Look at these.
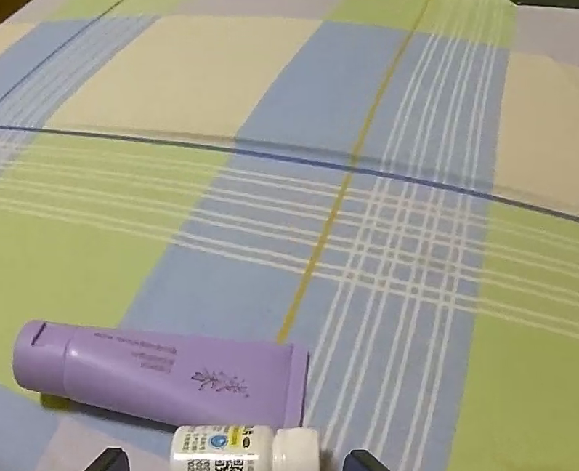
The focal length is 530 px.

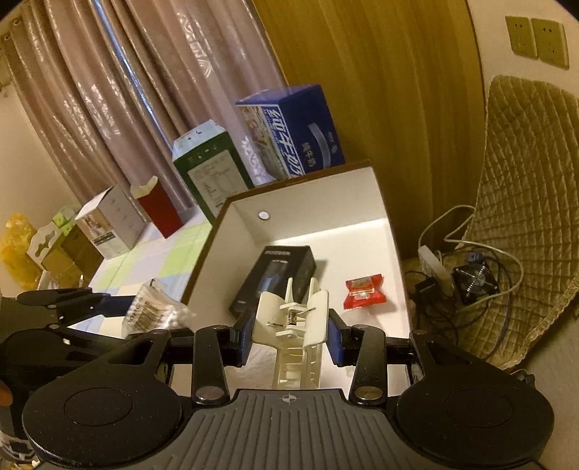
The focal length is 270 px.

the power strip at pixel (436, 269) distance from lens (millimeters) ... 607
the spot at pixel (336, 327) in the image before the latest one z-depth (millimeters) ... 219
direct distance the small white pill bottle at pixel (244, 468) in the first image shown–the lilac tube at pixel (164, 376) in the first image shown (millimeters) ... 49
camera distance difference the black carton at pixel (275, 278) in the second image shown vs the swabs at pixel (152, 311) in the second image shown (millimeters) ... 183
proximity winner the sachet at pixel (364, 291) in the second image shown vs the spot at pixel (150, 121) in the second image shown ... sachet at pixel (364, 291) in the second image shown
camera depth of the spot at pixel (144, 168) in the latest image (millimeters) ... 1507
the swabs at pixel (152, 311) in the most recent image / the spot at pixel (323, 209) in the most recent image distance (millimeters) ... 323
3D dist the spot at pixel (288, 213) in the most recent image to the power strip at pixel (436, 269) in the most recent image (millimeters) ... 415
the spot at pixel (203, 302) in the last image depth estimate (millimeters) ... 335
